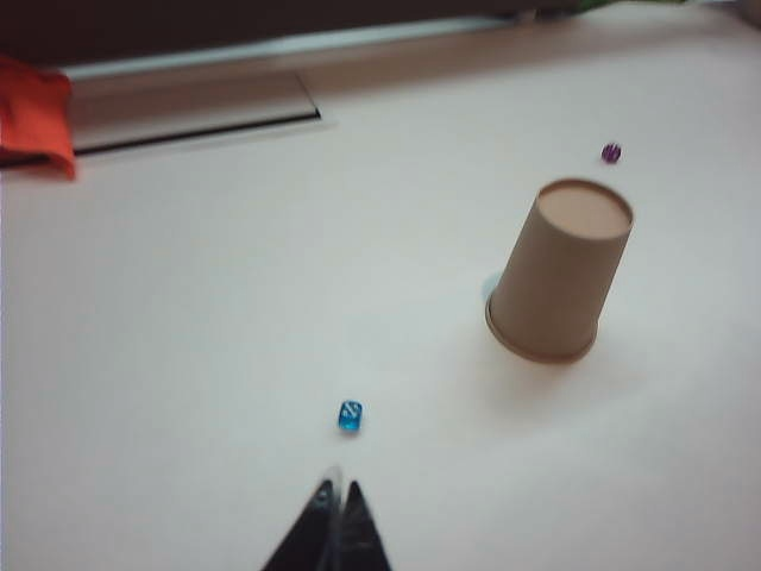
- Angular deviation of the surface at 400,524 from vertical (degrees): 90
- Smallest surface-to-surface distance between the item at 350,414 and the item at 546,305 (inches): 4.1
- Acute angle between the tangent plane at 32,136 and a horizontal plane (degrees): 9
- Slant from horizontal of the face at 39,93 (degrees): 21
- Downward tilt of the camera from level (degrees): 47
